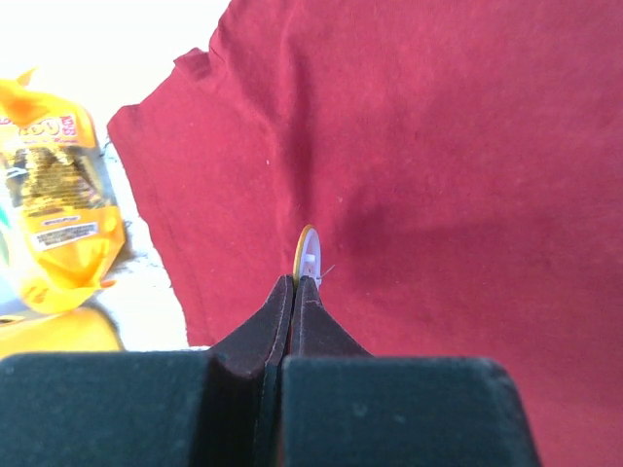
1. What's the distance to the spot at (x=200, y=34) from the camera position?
21.9 cm
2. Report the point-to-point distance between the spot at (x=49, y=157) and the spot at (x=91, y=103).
5.9 cm
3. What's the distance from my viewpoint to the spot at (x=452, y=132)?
15.5 cm
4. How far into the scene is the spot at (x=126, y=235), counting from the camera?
33.1 cm
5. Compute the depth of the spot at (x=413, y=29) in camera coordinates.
15.3 cm
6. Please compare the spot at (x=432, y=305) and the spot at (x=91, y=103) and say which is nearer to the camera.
the spot at (x=432, y=305)
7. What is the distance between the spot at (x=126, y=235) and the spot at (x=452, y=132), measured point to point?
28.5 cm
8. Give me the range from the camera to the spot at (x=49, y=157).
28.0 cm
